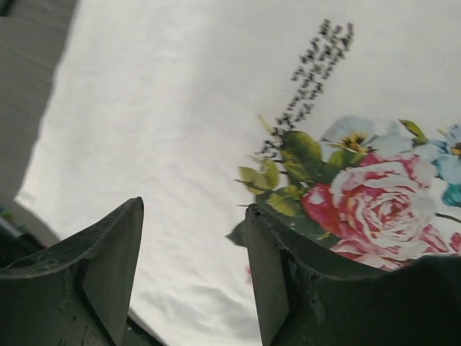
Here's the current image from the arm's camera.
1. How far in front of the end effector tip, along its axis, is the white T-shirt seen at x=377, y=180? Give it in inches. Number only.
2.2
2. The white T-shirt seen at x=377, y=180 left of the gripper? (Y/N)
N.
